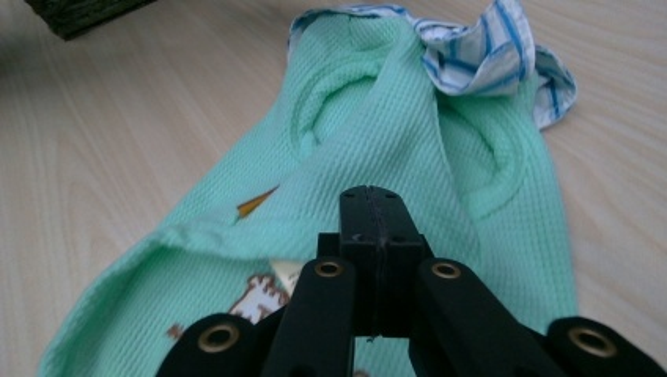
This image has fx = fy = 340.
Query: is the spot at pixel (x=156, y=217) more distant from the lens than the green cloth at (x=370, y=118)
Return a boolean.
Result: True
Query: how far away is the spot at pixel (x=316, y=137) from the camera in this shot
Result: 0.176 metres
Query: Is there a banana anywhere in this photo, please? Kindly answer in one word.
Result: No
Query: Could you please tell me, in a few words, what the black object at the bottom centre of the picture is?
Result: A robot gripper
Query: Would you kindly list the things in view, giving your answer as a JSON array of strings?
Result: ["mint green garment with blue striped trim", "black gripper", "light wood-grain surface", "dark object in the top left corner"]
